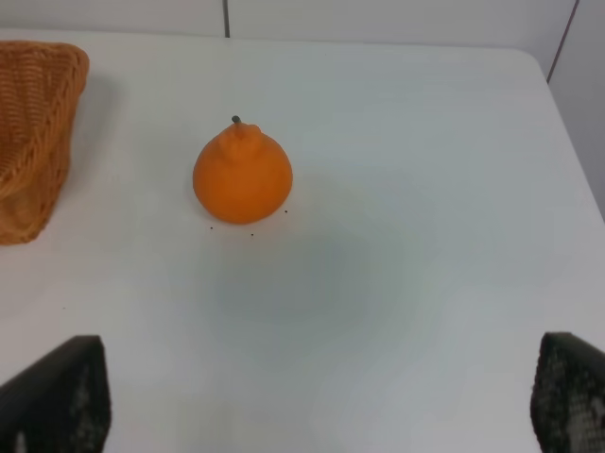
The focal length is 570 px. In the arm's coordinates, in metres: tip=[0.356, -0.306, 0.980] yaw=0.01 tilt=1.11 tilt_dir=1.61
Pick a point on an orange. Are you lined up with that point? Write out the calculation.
Orange: pixel (242, 175)
Spot straight below the gripper: below the picture
Gap right in the picture ≈ -0.061 m
Gap up in the picture ≈ 0.269 m
Picture right, in the arm's axes = (cos(yaw), sin(yaw)) = (cos(0.01), sin(0.01)) = (1.000, 0.010)
Picture up, in the arm's axes = (-sin(yaw), cos(yaw)) = (-0.010, 1.000)
Move = gap right × picture right + gap up × picture up = -0.061 × (1.000, 0.010) + 0.269 × (-0.010, 1.000) = (-0.064, 0.268) m
Goal = tip + move = (0.356, -0.306) + (-0.064, 0.268) = (0.292, -0.038) m
Length of the move = √((-0.064)² + 0.268²) = 0.276 m
Lined up (within 0.02 m)? 0.276 ≥ 0.02, so no
